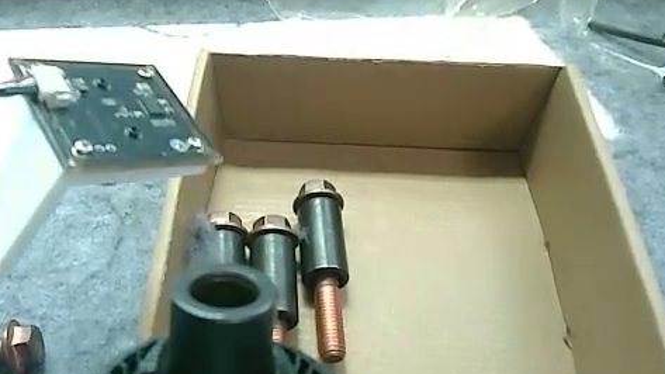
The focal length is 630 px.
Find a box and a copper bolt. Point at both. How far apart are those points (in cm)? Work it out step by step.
Box: pixel (509, 333), depth ≈ 23.3 cm
Copper bolt: pixel (328, 305), depth ≈ 22.8 cm
Gap in the image plane ≈ 6.8 cm
Depth gap = 23.3 − 22.8 = 0.5 cm
Total distance = √(gap in the image plane² + depth gap²) = √(6.8² + 0.5²) = 6.8 cm
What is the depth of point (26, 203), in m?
0.133
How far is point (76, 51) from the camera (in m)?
0.337
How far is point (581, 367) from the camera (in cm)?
22.0
